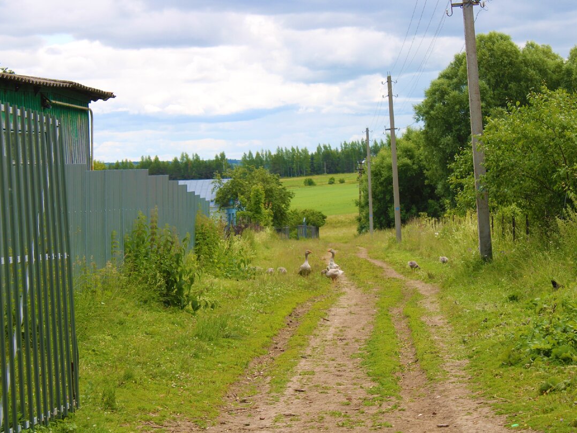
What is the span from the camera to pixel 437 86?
1434 inches

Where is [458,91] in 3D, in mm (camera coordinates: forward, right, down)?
(35895, 9486, -7008)

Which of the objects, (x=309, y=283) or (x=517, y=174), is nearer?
(x=517, y=174)

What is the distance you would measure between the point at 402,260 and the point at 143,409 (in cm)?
1835

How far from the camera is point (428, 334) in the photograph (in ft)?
35.0

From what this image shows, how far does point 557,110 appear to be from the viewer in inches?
565

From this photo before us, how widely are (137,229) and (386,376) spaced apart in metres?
6.40

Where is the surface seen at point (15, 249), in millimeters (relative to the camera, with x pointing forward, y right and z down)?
(5682, -2422, 293)

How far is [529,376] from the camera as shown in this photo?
23.7 ft

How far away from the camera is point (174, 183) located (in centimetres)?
1563

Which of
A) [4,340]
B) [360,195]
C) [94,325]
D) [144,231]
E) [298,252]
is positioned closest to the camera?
[4,340]

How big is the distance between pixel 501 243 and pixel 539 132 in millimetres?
4152

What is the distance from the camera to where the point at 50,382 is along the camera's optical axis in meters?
6.15

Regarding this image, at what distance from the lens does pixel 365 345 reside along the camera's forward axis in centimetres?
1033

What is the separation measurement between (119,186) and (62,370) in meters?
6.54

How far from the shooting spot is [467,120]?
116 ft

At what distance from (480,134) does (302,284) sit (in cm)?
607

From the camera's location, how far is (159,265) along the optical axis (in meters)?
12.2

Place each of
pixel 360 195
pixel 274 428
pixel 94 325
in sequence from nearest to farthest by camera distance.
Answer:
pixel 274 428 < pixel 94 325 < pixel 360 195

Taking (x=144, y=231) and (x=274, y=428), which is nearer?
(x=274, y=428)

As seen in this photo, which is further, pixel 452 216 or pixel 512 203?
pixel 452 216

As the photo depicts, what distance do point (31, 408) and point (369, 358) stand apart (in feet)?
16.4

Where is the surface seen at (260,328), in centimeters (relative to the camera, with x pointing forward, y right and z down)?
(1158, -51, 202)
